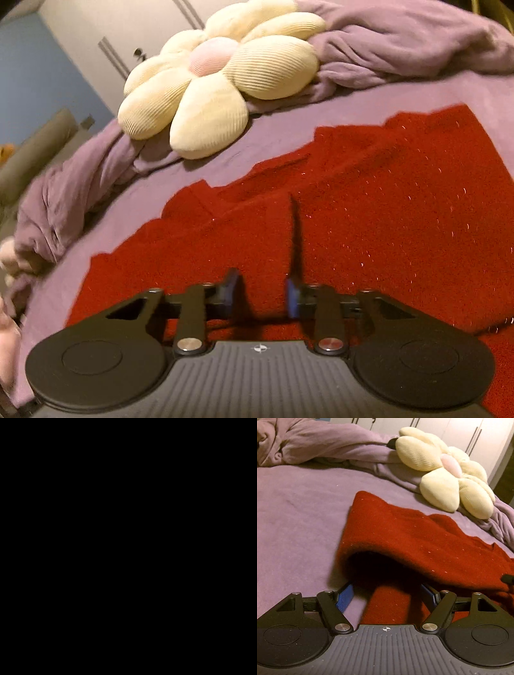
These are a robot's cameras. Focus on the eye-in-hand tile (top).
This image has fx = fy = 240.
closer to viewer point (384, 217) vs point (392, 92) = point (384, 217)
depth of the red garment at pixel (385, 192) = 7 inches
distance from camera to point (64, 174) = 20 inches
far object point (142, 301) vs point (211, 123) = point (211, 123)
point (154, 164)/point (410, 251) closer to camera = point (410, 251)
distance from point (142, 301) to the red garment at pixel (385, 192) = 7 inches
